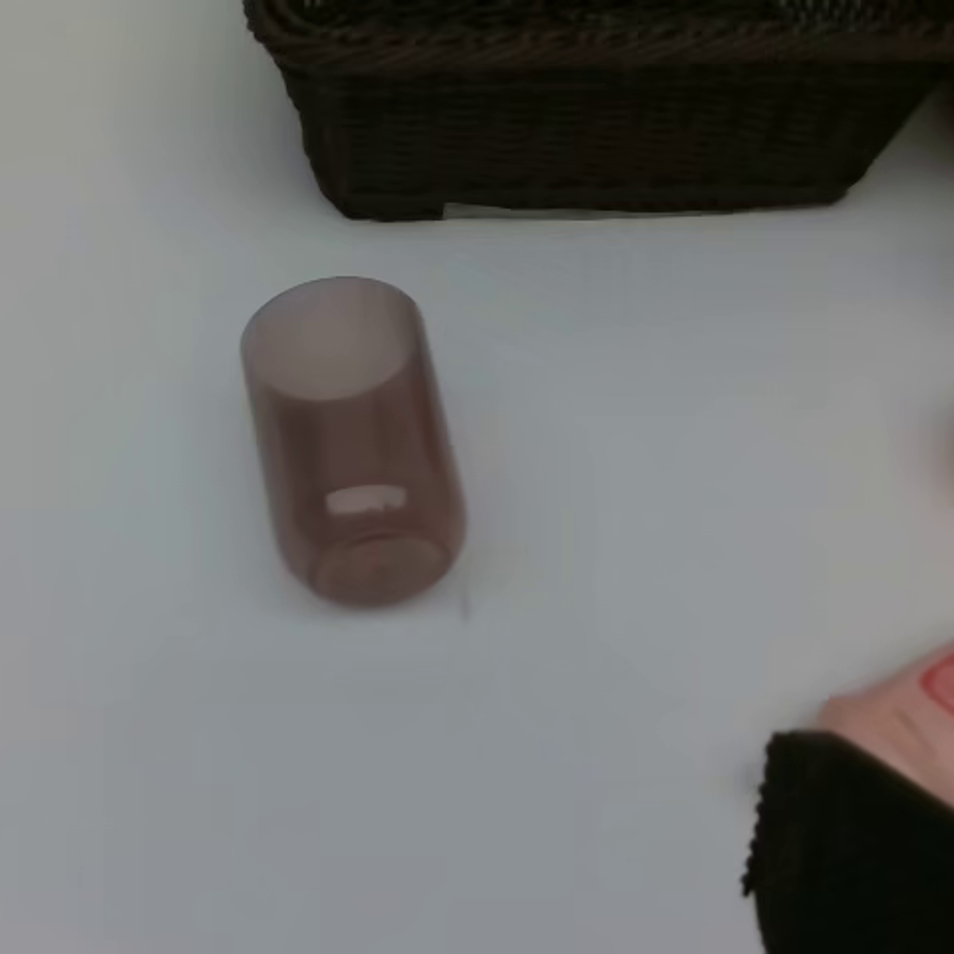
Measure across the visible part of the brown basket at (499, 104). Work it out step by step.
Physical size ~ 25.0 cm
Edge pixels: (299, 110), (911, 110)
Size in the image = 911 - 299 = 612 px
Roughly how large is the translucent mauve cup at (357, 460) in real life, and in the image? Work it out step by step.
Physical size ~ 11.8 cm
Edge pixels: (321, 280), (386, 604)
Size in the image = sqrt((386 - 321)**2 + (604 - 280)**2) = 330 px
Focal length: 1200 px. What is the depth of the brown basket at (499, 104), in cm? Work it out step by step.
Distance = focal length * physical size / size in the image = 1200 * 25.0 / 612 = 49.0 cm
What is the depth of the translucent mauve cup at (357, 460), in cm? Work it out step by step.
Distance = focal length * physical size / size in the image = 1200 * 11.8 / 330 = 42.9 cm
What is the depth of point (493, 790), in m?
0.389
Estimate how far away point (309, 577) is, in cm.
40.5
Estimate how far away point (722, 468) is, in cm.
46.6
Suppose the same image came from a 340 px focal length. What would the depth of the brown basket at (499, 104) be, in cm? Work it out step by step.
Distance = focal length * physical size / size in the image = 340 * 25.0 / 612 = 13.9 cm
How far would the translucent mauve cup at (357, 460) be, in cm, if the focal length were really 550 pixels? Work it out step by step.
Distance = focal length * physical size / size in the image = 550 * 11.8 / 330 = 19.7 cm
